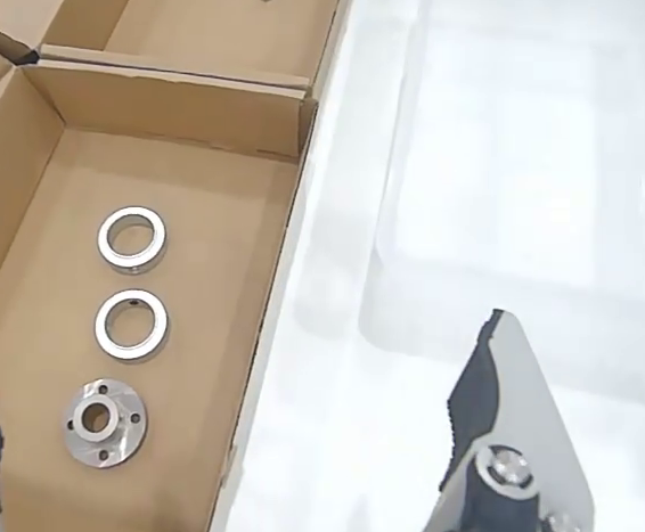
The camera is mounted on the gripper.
[request] Measure the straight-line distance from the metal flange hub @ (104, 424) to pixel (129, 155). Report lengths in centimeters.
[reply] Approximately 21.3 cm.
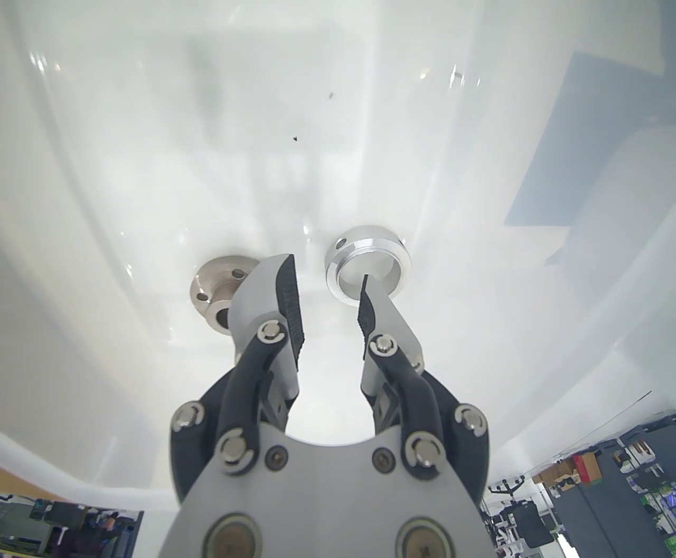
[request] Measure the straight-line distance from pixel (431, 289) to pixel (190, 158). Report lengths in centimeters.
[reply] Approximately 15.9 cm.
